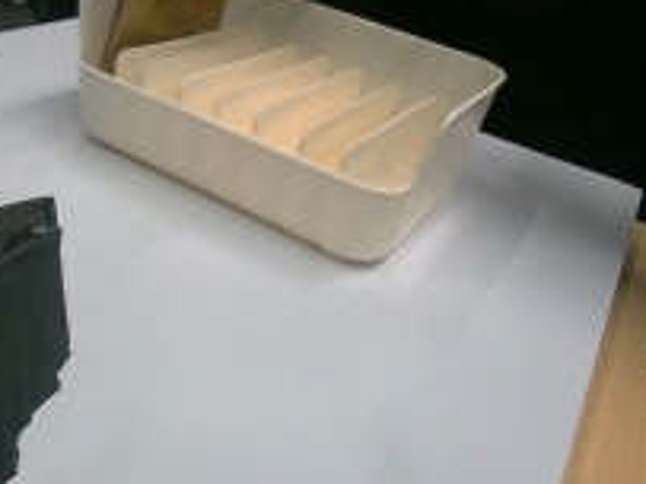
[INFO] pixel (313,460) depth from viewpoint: 25.7 cm
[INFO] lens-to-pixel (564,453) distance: 28.7 cm
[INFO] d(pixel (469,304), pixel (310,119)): 13.5 cm
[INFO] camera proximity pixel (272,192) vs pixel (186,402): pixel (186,402)
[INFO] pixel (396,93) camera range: 43.8 cm
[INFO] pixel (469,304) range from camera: 36.3 cm
